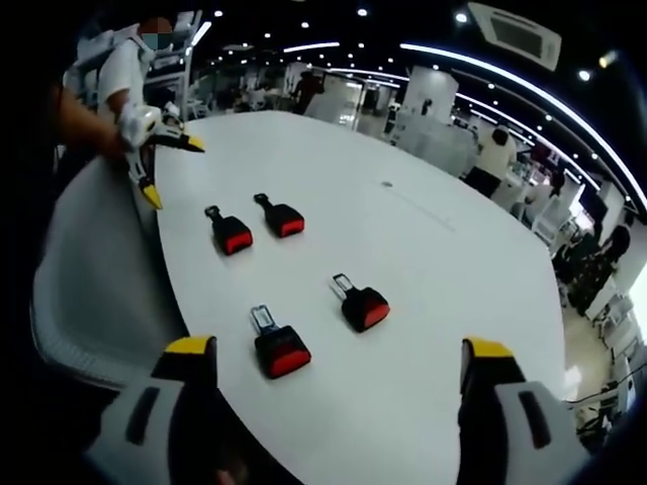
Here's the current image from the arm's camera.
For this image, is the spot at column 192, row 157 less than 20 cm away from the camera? no
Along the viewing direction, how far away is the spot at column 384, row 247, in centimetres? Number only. 38.3
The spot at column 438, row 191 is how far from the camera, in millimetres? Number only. 685
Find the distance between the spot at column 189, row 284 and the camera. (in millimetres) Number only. 248
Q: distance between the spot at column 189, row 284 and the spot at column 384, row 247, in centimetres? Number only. 32.9
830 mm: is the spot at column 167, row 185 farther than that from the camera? no
